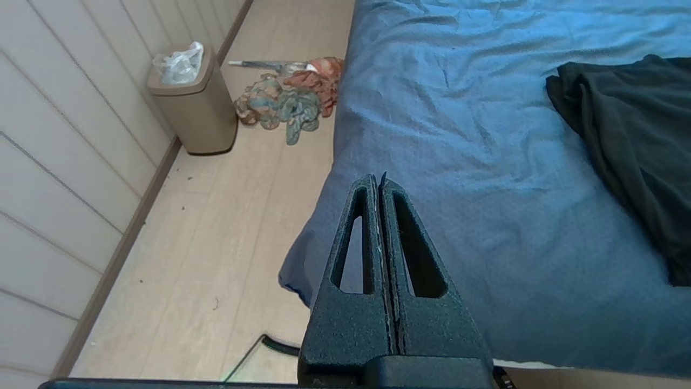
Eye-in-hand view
Along the camera's viewing axis, the surface at x=396, y=336 is 7.3 centimetres out.
Measured in 3D, the distance from the surface at x=532, y=190 to the surface at x=612, y=214 is 8.7 centimetres.
The distance between the camera and the surface at x=182, y=137 comes out to 110.5 centimetres.
From the lens, the surface at x=185, y=17 is about 116.4 centimetres away.
